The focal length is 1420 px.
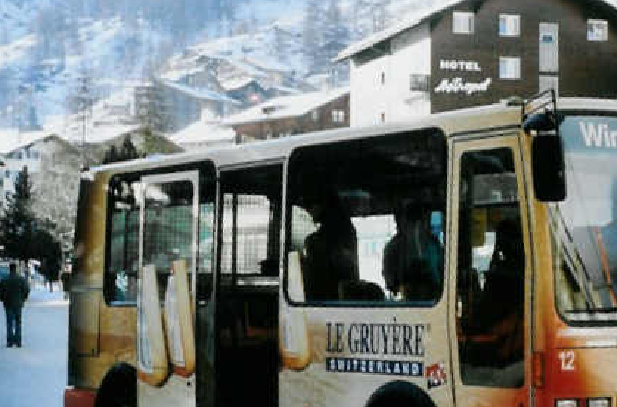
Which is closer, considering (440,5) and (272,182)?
(272,182)

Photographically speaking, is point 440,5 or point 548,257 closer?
point 548,257

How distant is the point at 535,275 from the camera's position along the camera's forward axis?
8.07 metres

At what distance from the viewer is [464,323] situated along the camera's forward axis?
28.2ft

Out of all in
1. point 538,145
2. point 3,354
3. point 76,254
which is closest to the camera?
point 538,145

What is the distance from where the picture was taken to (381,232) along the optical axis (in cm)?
946

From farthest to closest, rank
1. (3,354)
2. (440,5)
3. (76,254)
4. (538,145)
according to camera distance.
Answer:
(440,5), (3,354), (76,254), (538,145)

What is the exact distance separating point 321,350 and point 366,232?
93 cm

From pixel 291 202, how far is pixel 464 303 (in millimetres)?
2186

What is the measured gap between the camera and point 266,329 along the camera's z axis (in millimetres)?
10591

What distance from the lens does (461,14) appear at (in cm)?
6930

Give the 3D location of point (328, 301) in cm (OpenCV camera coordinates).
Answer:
(14, 69, 991)

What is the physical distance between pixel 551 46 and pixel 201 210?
198 feet

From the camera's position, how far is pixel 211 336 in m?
11.2

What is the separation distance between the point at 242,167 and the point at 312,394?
2.03m

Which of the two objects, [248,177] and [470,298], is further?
[248,177]

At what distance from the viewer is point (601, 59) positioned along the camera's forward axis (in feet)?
230

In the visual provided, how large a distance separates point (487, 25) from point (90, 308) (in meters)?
58.2

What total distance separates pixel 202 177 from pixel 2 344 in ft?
77.5

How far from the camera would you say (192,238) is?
1152cm

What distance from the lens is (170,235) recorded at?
39.0 ft

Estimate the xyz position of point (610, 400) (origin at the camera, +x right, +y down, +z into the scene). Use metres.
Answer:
(1.74, 1.14, 8.07)

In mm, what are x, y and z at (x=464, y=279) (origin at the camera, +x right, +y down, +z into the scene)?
(954, 466, 8631)
